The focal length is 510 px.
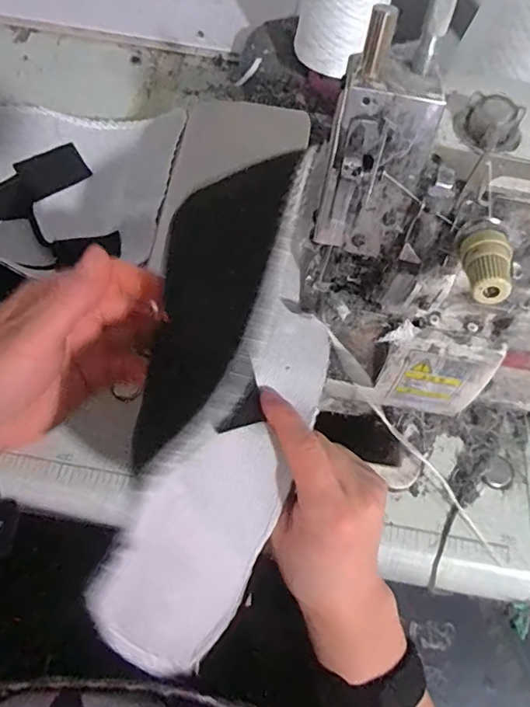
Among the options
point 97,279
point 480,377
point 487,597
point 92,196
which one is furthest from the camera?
point 92,196

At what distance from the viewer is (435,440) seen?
41.4cm

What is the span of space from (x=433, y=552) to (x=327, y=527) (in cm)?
16.6

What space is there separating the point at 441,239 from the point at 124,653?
241mm

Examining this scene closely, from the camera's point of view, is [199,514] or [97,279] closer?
[97,279]

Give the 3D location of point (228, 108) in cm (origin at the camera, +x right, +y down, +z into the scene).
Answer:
(-2.9, -19.1, 39.7)

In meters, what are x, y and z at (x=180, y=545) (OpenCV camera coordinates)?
(-0.042, 0.097, 0.257)

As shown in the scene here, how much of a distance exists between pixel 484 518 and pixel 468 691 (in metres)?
0.134

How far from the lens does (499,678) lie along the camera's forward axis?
0.394m

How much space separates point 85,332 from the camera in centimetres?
28.8

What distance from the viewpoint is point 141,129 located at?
1.501 ft

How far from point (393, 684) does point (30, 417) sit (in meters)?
0.253

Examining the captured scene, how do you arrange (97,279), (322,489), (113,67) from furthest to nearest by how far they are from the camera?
1. (113,67)
2. (322,489)
3. (97,279)

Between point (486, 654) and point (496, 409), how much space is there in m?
0.192

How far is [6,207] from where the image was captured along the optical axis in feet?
1.388

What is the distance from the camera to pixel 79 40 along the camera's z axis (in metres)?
0.547

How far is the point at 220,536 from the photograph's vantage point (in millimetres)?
283

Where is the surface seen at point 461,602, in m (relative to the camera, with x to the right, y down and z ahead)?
(0.157, 0.199, 0.408)

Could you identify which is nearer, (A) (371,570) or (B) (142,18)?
(A) (371,570)

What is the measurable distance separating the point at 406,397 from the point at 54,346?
248 millimetres

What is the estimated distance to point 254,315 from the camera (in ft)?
0.695

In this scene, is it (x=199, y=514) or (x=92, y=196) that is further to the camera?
(x=92, y=196)

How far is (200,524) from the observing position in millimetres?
273
